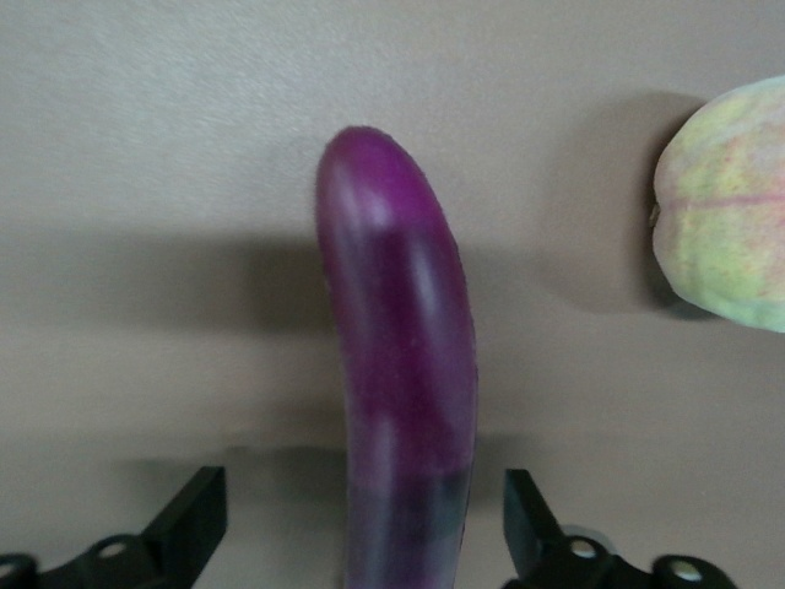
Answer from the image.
With respect to the fingers, the eggplant at pixel column 399, row 369 is located on the right.
In the wrist camera image, the vertical offset of the eggplant at pixel column 399, row 369 from the gripper's pointing line is 0.049 m up.
